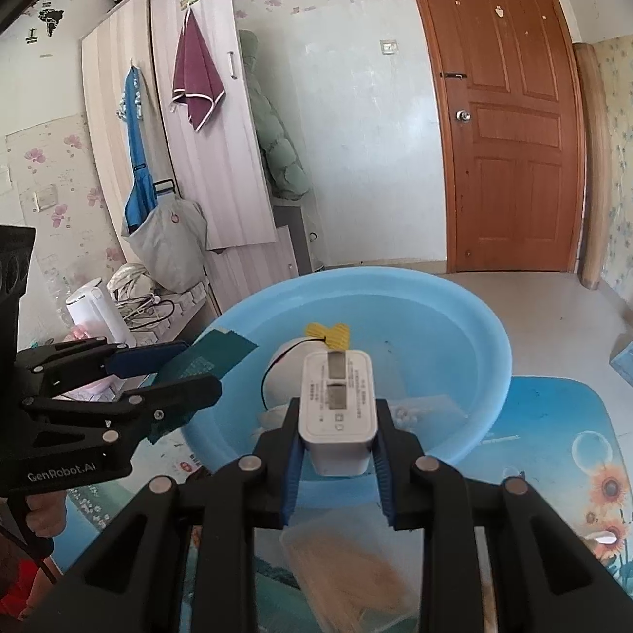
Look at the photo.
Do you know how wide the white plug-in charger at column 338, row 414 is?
2.7 cm
